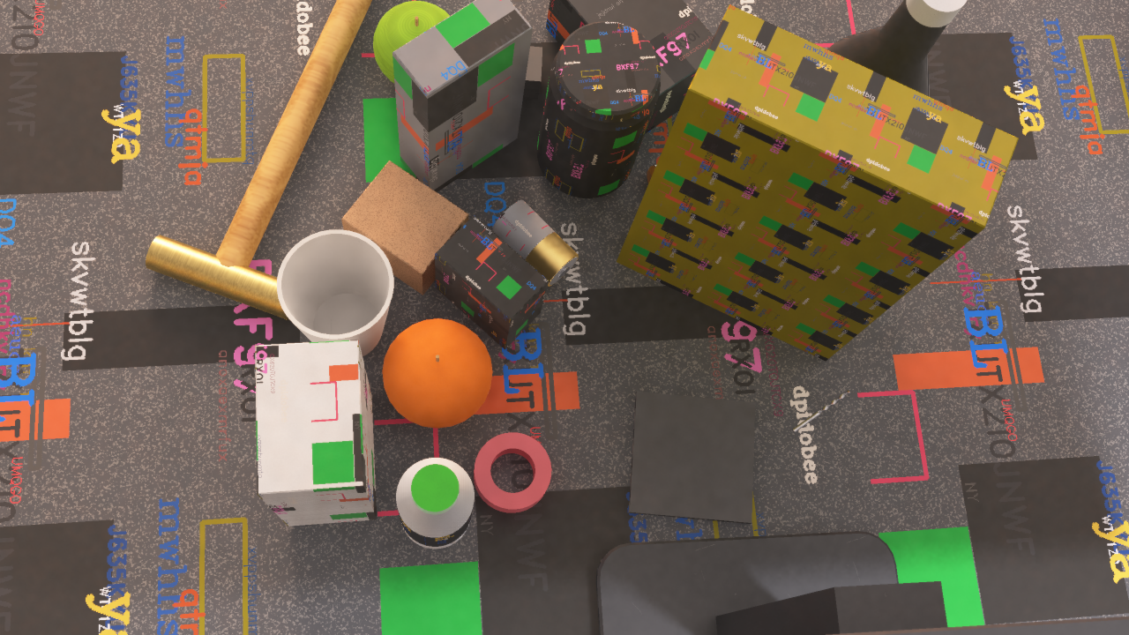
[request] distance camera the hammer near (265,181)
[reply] Approximately 89.8 cm.
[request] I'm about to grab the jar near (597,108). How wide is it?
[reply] The jar near (597,108): about 7.4 cm.
